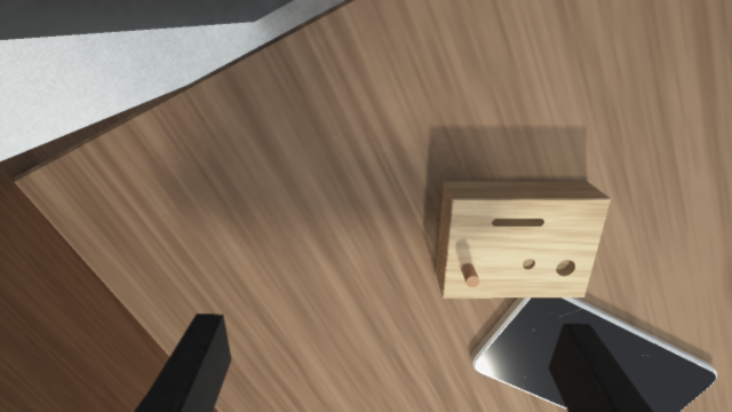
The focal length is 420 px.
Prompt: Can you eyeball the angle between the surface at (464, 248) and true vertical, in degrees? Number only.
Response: 90

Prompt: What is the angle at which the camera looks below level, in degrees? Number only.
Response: 65

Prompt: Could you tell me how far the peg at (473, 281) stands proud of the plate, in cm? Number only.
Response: 1

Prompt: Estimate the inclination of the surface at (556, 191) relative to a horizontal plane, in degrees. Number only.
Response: 90

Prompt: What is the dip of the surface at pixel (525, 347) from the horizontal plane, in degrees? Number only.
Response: 0

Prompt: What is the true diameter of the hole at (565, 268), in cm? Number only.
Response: 1

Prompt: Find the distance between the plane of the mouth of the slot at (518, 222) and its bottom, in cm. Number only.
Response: 1

